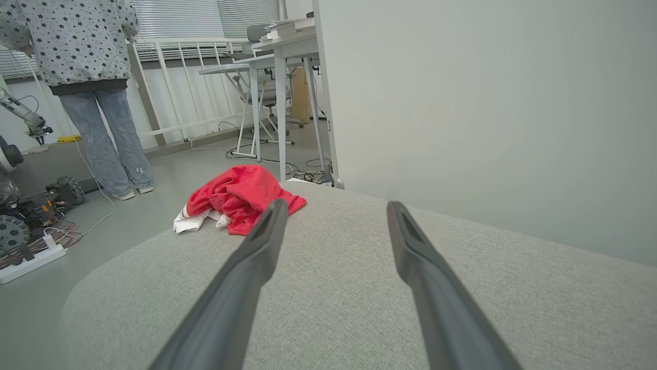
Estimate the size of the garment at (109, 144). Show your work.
Actual span ≈ 68.7 cm
Endpoints: (92, 91), (125, 194)
Span in the image = √((125 − 92)² + (194 − 91)²) = 108 px
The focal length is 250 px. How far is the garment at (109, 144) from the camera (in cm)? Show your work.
Depth = focal length × actual span / span in the image = 250 × 68.7 / 108 = 159.0 cm
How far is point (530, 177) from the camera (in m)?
0.506
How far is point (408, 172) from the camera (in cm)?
71.8
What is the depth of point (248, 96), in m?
2.829
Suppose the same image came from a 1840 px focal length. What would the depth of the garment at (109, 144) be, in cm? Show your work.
Depth = focal length × actual span / span in the image = 1840 × 68.7 / 108 = 1170.4 cm
